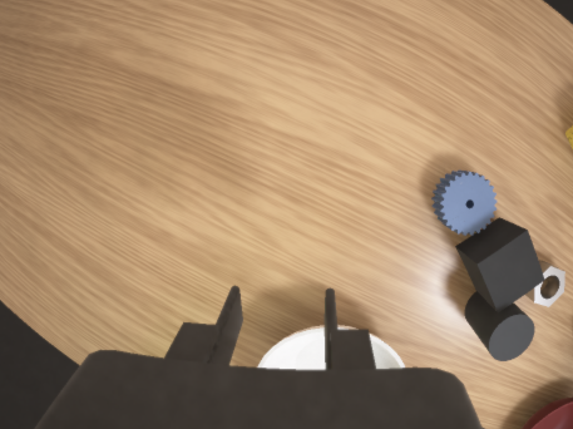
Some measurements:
1. What's farther from the viewpoint: the cylinder at (499, 328) or the nut at (551, 286)?
A. the cylinder B. the nut
B
2. camera to the gear at (457, 202) distance pls
A. 5.5 inches B. 3.8 inches C. 7.9 inches D. 2.6 inches
C
3. I'm trying to tell which is farther from the camera, the point at (499, 285) or the point at (54, 384).
A. the point at (499, 285) B. the point at (54, 384)
B
4. Would the block at (502, 262) be more than 9.3 inches from the camera in this shot?
A. No B. Yes
A
5. How far does the nut at (551, 286) sit from the cylinder at (499, 328)?
A. 3.4 inches B. 6.2 inches C. 1.9 inches
A
6. Straight-line distance, the gear at (457, 202) to the point at (153, 9)?
A. 3.0 inches B. 20.3 inches C. 10.7 inches D. 5.7 inches
C
7. Tell me how far into the scene the point at (454, 254) sits, measured from the camera.
A. 9.0 inches B. 16.6 inches
A
8. Need depth of the point at (39, 280) from the camera.
A. 11.3 inches B. 5.3 inches
A
